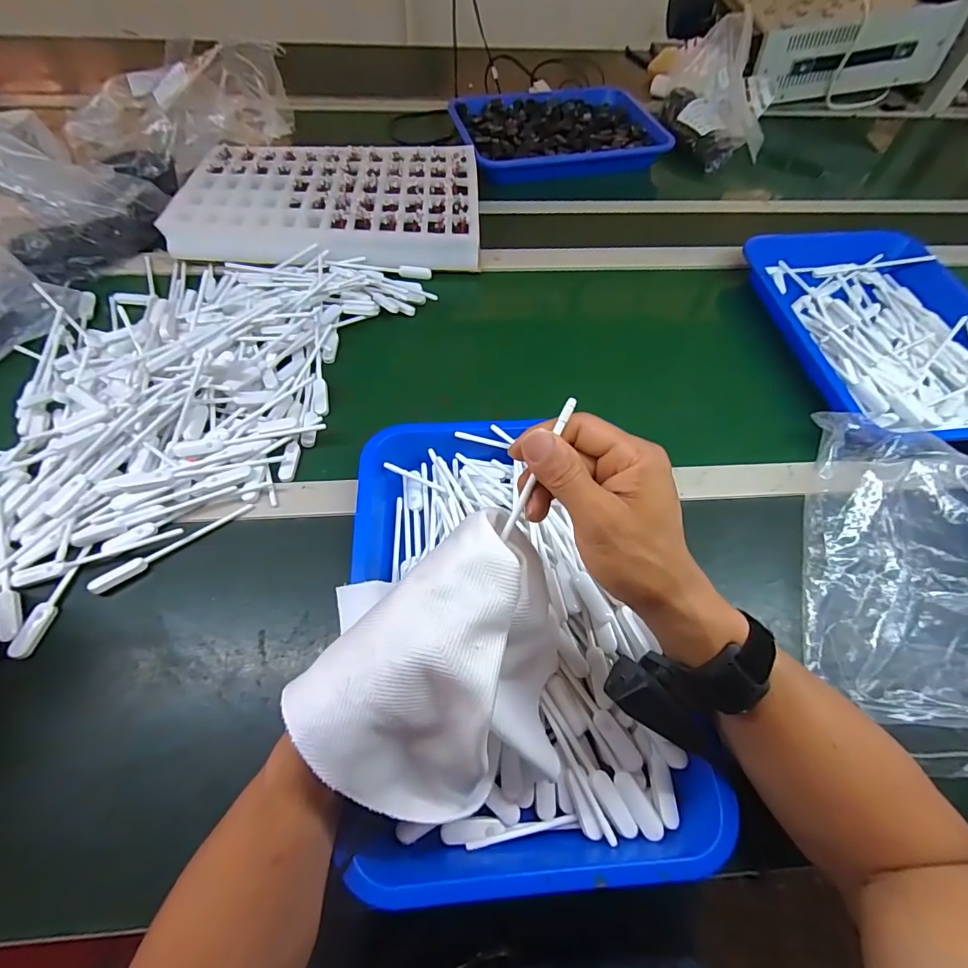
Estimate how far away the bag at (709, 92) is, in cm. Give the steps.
Endpoints: (719, 20), (718, 169)
True span ≈ 27.4 cm
Span in pixels = sqrt((719 - 718)^2 + (169 - 20)^2) = 149 px
Focal length ≈ 460 px
Distance from the camera = focal length * true span / span in pixels = 460 * 27.4 / 149 = 84.6 cm
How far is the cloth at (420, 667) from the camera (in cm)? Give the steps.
Endpoints: (469, 517), (469, 816)
True span ≈ 18.5 cm
Span in pixels = 816 - 517 = 299 px
Distance from the camera = focal length * true span / span in pixels = 460 * 18.5 / 299 = 28.5 cm
